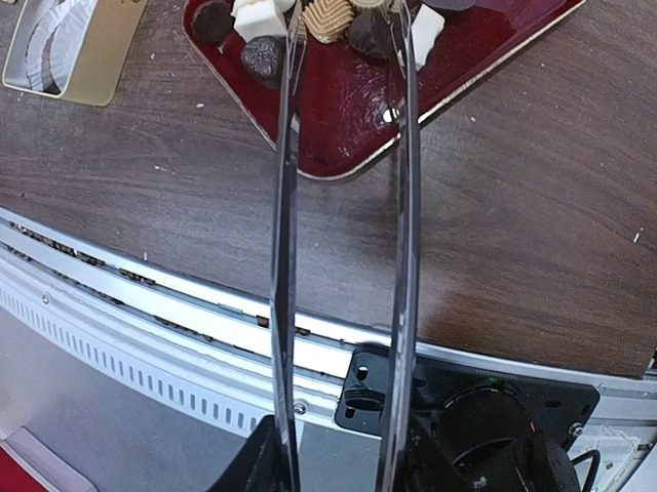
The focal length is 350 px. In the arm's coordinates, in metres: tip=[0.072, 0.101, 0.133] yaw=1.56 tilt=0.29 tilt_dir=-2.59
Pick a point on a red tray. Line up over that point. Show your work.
Red tray: at (345, 130)
Spot straight below the gripper: (370, 294)
Gap right in the image ~ -0.013 m
Gap up in the image ~ 0.102 m
Image right, in the arm's axes = (cos(yaw), sin(yaw)) = (cos(1.56), sin(1.56)) = (0.011, 1.000)
Image up, in the arm's axes = (-sin(yaw), cos(yaw)) = (-1.000, 0.011)
Move = gap right * image right + gap up * image up = -0.013 * (0.011, 1.000) + 0.102 * (-1.000, 0.011) = (-0.102, -0.012) m
Goal = tip + move = (0.072, 0.101) + (-0.102, -0.012) = (-0.030, 0.089) m
Length of the move = sqrt((-0.102)**2 + (-0.012)**2) = 0.103 m
Lined up before moving (within 0.02 m)? 0.103 >= 0.02, so no
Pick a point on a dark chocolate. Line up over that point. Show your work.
Dark chocolate: at (263, 53)
Spot straight below the gripper: (370, 294)
Gap right in the image ~ -0.058 m
Gap up in the image ~ 0.149 m
Image right, in the arm's axes = (cos(yaw), sin(yaw)) = (cos(1.56), sin(1.56)) = (0.011, 1.000)
Image up, in the arm's axes = (-sin(yaw), cos(yaw)) = (-1.000, 0.011)
Move = gap right * image right + gap up * image up = -0.058 * (0.011, 1.000) + 0.149 * (-1.000, 0.011) = (-0.150, -0.056) m
Goal = tip + move = (0.072, 0.101) + (-0.150, -0.056) = (-0.078, 0.045) m
Length of the move = sqrt((-0.150)**2 + (-0.056)**2) = 0.160 m
Lined up before moving (within 0.02 m)? 0.160 >= 0.02, so no
